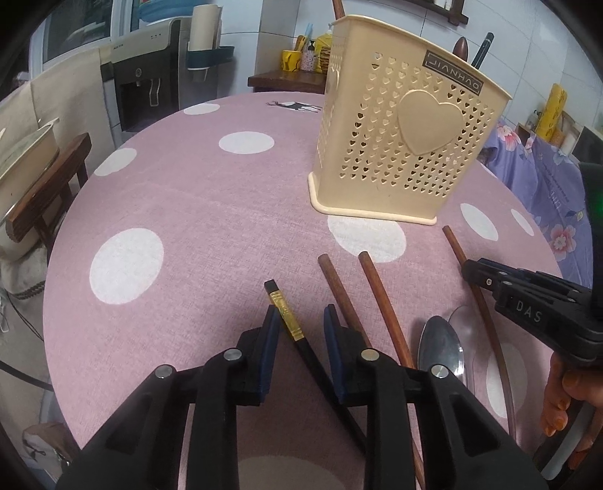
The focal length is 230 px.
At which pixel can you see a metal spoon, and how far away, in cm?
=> 439,351, 10.9 centimetres
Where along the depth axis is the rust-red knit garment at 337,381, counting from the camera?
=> I can't find the rust-red knit garment in this picture.
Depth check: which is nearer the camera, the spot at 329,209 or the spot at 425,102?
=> The spot at 425,102.
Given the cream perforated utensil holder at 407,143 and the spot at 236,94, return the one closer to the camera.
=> The cream perforated utensil holder at 407,143.
